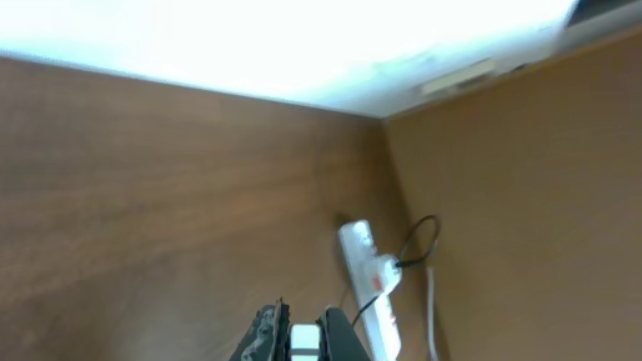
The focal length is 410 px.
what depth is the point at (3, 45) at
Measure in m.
About 0.237 m.
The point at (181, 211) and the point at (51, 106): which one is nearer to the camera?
The point at (51, 106).
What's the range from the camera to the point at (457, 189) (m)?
About 0.917 m.
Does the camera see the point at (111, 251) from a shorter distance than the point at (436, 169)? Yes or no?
Yes.
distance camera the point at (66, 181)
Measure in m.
About 0.259 m.
